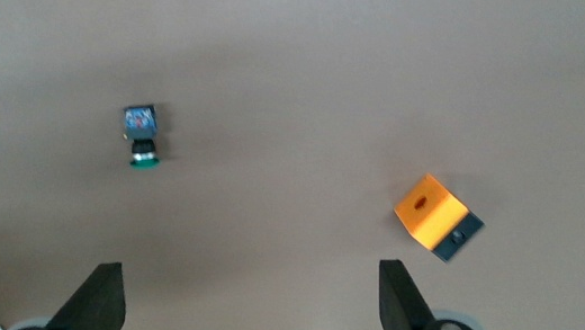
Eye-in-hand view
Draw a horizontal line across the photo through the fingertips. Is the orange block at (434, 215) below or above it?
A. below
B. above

B

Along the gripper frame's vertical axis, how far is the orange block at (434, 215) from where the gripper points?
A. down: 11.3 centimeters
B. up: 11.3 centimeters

A

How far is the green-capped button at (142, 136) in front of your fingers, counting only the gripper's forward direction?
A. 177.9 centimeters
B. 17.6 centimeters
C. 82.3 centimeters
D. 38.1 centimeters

D

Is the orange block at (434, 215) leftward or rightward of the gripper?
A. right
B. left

A

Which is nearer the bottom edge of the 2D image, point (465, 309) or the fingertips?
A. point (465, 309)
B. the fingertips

A

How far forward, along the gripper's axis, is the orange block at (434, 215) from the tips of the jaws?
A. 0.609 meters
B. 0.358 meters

B

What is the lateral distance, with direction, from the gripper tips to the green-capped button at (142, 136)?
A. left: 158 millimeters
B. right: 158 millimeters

A

